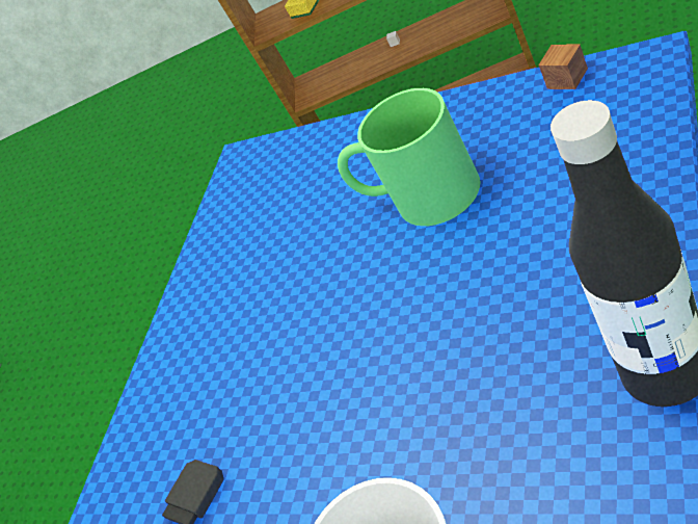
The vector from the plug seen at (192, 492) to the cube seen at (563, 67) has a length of 20.0 in.
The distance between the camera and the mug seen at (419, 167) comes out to 29.4 in.
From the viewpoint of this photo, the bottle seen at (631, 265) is 19.1 in away.
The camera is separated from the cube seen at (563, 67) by 32.2 in.
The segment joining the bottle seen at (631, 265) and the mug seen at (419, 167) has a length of 11.4 in.
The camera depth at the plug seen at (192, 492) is 27.3 in.
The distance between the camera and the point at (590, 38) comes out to 91.7 in.
